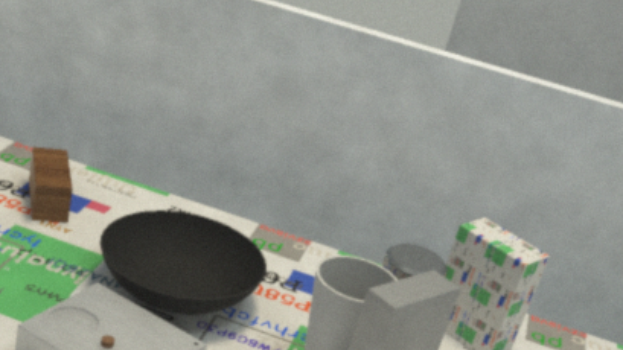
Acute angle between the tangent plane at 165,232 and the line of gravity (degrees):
37 deg
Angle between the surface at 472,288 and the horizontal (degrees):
90 deg
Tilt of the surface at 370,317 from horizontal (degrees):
90 deg
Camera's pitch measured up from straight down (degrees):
66 deg
